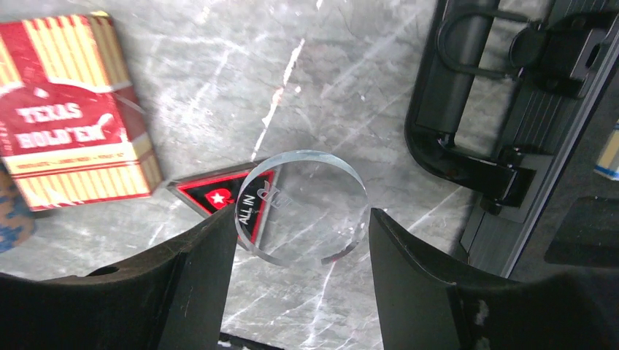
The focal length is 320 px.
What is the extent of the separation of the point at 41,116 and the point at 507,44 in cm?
24.1

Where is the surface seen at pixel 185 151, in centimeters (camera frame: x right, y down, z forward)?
(-7.5, -1.3, 18.4)

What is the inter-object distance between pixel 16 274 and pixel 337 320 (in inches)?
8.96

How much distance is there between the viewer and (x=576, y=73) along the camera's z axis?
0.127m

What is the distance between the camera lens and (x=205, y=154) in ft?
0.609

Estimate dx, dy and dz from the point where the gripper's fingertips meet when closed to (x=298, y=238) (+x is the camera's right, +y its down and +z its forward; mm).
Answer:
(-2, 13, 7)

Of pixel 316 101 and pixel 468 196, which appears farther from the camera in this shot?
pixel 468 196

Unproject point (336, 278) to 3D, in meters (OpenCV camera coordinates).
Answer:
(0.016, 0.076, 0.230)

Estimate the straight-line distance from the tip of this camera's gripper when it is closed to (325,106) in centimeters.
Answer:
6.4

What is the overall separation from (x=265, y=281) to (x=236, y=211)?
10.4 centimetres

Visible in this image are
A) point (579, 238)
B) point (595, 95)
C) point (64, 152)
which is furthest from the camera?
point (579, 238)

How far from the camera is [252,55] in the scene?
0.541ft

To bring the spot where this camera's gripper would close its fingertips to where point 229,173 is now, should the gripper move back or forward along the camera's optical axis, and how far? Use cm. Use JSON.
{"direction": "forward", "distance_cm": 3.9}

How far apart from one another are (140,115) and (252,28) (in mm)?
76

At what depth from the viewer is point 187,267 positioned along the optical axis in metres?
0.087

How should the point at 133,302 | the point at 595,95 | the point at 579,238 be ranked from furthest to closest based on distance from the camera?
the point at 579,238 > the point at 595,95 > the point at 133,302

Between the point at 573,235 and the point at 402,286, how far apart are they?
0.160 metres

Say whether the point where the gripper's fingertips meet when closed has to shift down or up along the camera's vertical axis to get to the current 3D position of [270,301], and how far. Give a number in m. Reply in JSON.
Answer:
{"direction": "down", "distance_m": 0.077}

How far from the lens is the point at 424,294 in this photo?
0.072 meters

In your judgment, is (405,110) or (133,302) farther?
(405,110)

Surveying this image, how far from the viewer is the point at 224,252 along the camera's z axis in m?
0.122

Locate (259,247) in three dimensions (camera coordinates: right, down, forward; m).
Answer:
(-0.027, 0.036, 0.155)

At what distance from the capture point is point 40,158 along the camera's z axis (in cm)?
15.9

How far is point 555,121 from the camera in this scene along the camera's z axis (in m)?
0.143

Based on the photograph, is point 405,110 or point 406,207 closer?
point 405,110

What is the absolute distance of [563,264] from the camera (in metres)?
0.168

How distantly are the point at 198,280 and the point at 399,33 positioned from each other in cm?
14.9
